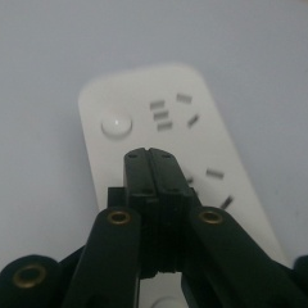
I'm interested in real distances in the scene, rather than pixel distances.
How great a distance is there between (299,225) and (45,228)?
132mm

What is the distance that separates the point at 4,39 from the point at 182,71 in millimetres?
136

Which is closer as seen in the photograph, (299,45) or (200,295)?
(200,295)

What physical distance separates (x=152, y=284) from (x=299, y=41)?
0.665ft

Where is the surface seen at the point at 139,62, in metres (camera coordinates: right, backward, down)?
(-0.011, -0.191, -0.063)

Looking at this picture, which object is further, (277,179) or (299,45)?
(299,45)

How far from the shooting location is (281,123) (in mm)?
182

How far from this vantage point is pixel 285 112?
186 mm

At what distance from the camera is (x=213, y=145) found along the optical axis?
0.433 feet

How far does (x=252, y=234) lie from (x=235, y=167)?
0.029 metres

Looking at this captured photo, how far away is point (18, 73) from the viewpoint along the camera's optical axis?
178 mm

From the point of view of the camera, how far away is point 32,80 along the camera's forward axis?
0.579 feet

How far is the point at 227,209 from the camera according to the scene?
0.120 metres

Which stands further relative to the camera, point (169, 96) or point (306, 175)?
point (306, 175)

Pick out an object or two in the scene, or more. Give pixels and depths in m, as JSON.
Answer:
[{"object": "power strip", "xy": [179, 128], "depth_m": 0.134}]

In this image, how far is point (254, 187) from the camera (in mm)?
161

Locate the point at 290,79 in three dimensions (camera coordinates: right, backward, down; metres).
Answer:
(0.089, -0.198, -0.050)

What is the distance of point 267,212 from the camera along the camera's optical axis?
15.6 centimetres
